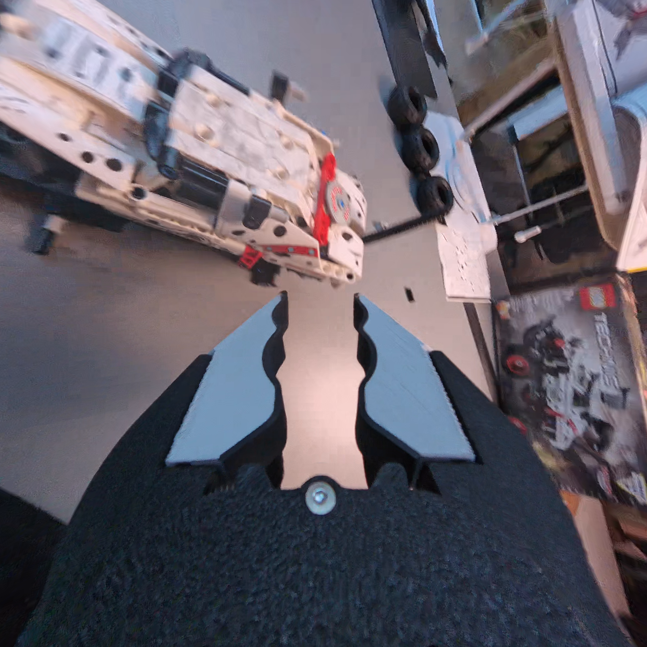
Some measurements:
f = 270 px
What depth would a depth sensor at the camera report for the spot at pixel (503, 546)? Answer: 46 mm
the spot at pixel (504, 261) further from lens than the spot at pixel (200, 23)
Yes or no? Answer: yes
depth from camera for the spot at pixel (499, 125) Answer: 2782 mm
dist the spot at pixel (504, 261) to the spot at pixel (200, 23)? Answer: 2421 mm
Find the depth of the spot at pixel (633, 156). Answer: 258 mm
